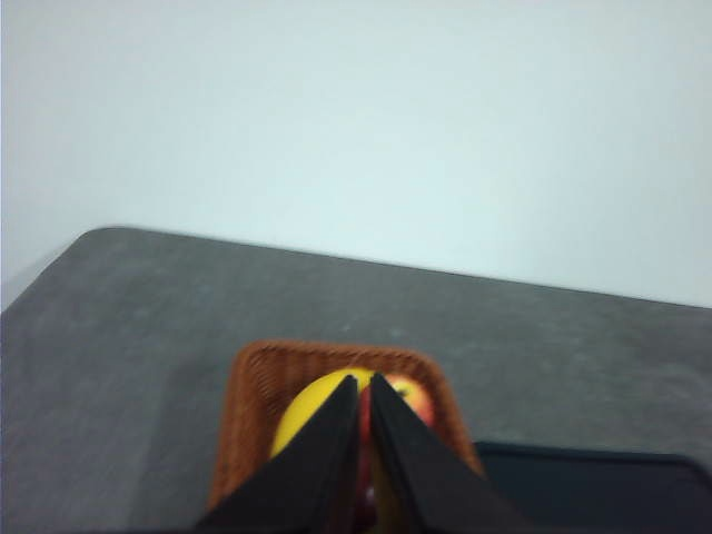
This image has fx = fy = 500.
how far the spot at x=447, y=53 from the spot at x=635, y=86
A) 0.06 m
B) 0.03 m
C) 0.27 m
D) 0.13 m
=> C) 0.27 m
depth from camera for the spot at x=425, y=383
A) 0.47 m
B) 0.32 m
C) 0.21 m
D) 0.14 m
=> A) 0.47 m
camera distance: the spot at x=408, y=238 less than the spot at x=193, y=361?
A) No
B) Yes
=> A) No
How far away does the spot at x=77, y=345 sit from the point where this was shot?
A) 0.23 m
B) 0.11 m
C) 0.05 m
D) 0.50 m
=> D) 0.50 m
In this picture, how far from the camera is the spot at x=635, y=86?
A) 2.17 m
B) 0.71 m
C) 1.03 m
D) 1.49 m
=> B) 0.71 m
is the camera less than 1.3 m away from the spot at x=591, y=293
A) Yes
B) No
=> A) Yes
